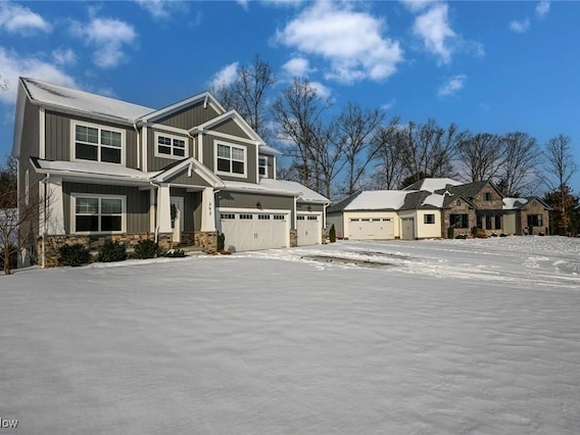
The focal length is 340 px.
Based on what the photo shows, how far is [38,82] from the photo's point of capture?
49.7 feet

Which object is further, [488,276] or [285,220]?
[285,220]

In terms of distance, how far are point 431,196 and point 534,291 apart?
26.6m

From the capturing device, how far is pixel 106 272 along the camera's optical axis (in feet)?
33.8

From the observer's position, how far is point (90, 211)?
1333cm

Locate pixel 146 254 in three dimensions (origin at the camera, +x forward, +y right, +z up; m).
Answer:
(13.37, -5.61, -1.46)

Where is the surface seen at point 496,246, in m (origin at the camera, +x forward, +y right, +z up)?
(24.58, 14.76, -2.08)

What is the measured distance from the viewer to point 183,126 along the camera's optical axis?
56.8 ft

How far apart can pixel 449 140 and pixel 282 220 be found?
123 ft

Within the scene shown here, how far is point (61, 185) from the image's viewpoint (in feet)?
40.5

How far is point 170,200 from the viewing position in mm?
15583

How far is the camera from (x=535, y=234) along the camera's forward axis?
3667 cm

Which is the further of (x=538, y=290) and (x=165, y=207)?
(x=165, y=207)

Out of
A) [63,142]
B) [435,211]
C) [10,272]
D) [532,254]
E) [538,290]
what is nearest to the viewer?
[538,290]

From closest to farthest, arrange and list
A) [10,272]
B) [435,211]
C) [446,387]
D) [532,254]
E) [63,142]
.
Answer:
1. [446,387]
2. [10,272]
3. [63,142]
4. [532,254]
5. [435,211]

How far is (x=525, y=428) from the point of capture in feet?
8.81

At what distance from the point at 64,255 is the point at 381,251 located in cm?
1529

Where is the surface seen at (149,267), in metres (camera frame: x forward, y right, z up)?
(11.42, -4.69, -1.65)

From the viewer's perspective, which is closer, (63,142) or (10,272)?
(10,272)

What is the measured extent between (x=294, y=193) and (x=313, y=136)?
2047cm

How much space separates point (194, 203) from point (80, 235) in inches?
210

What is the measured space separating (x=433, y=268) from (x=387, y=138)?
34038 millimetres

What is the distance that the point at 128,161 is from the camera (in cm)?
1549
